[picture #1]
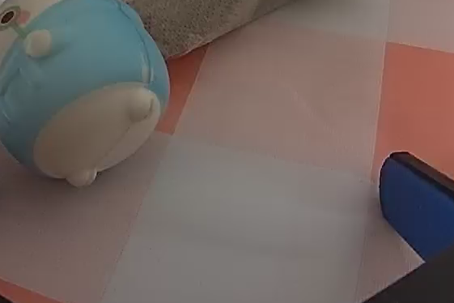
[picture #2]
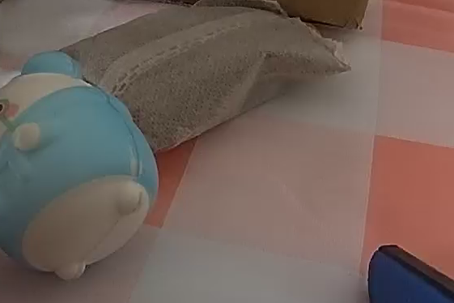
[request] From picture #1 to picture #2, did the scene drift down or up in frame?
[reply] down
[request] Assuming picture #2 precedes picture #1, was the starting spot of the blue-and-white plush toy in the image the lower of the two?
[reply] yes
